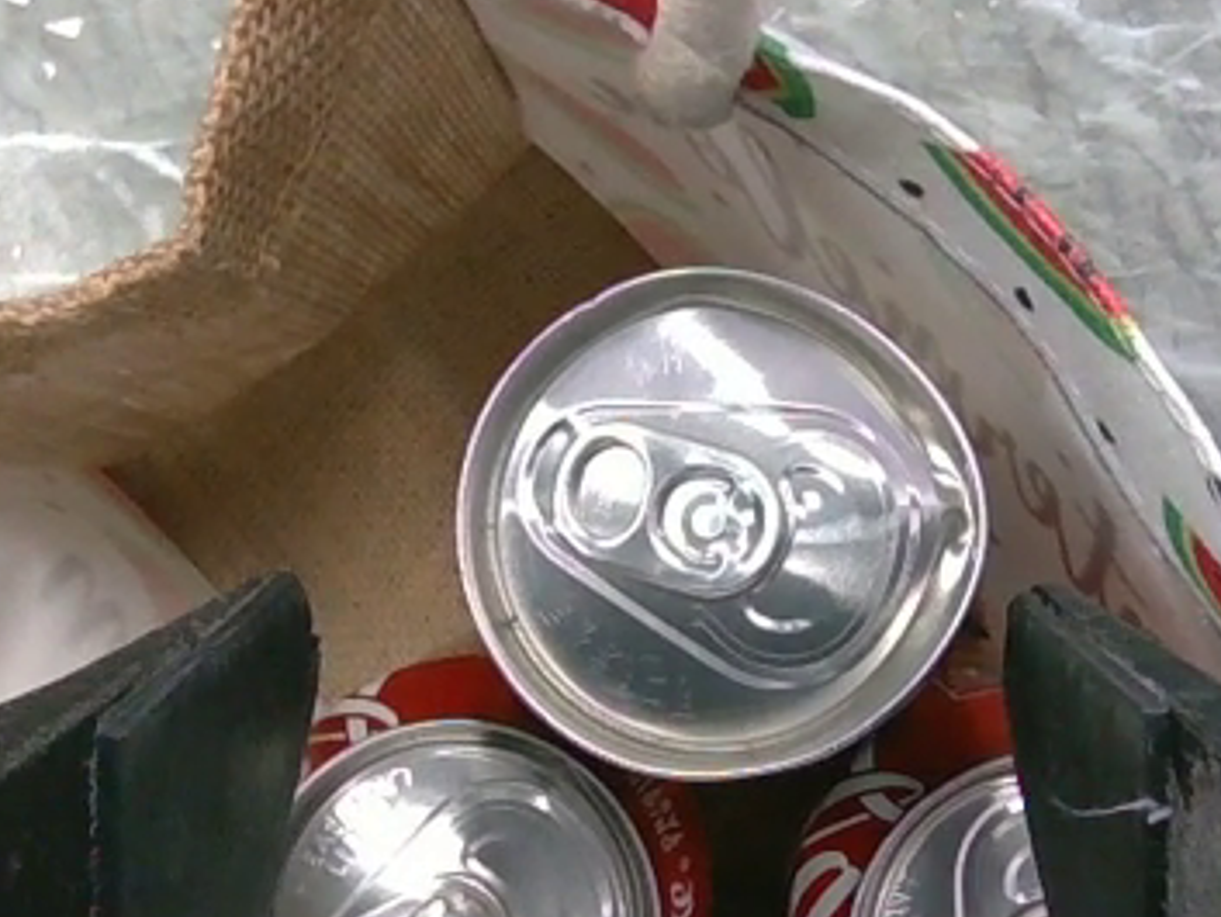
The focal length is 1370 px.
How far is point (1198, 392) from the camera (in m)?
0.290
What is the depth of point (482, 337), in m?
0.286
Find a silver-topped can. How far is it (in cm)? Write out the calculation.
Position in the image: (721, 520)
Opposite edges: (533, 345), (895, 707)
Apparent size = sqrt((895 - 533)^2 + (707 - 345)^2) = 512 px
Actual size ≈ 5.3 cm
Depth = focal length * actual size / apparent size = 1370 * 5.3 / 512 = 14.2 cm
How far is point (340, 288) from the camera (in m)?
0.215
